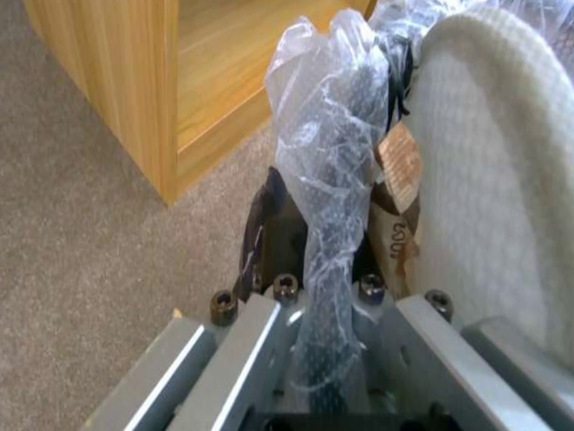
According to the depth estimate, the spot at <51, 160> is 47 centimeters from the camera.
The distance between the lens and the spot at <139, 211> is 49 centimeters.
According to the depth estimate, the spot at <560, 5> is 11 centimeters from the camera.
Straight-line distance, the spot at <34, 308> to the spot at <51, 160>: 18 centimeters.
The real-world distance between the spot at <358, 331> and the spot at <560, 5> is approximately 12 centimeters.
